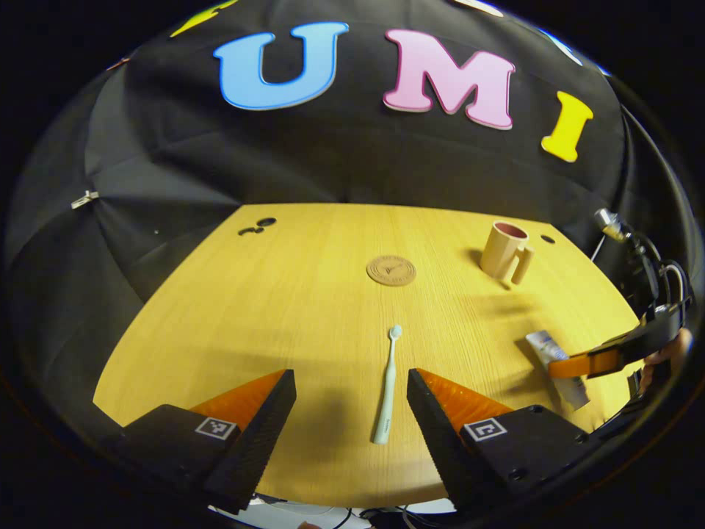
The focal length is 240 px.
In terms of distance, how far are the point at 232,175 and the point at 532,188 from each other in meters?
0.917

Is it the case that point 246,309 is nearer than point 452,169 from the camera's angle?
Yes

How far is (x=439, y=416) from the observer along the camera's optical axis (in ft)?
0.275

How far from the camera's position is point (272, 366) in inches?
9.72

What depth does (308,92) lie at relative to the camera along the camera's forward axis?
1.275 ft

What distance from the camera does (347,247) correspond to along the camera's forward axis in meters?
0.480

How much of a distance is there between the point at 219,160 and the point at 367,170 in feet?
1.337

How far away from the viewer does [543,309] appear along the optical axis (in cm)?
32.1

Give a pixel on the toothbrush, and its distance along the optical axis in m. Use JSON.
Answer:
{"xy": [389, 386], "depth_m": 0.227}

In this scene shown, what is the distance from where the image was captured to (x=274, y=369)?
0.797 ft

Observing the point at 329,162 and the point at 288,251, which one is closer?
the point at 288,251

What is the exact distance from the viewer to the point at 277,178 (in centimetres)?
59.0

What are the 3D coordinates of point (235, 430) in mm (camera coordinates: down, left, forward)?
(77, 48, 64)

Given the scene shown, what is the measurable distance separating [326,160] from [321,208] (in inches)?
6.41

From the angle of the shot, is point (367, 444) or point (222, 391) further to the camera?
point (222, 391)

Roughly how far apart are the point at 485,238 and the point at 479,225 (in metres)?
0.085

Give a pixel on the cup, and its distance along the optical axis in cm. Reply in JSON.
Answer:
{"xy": [504, 252], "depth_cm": 36.5}

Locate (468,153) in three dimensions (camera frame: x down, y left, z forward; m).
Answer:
(-0.341, -0.311, 0.515)

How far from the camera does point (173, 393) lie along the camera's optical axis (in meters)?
0.186
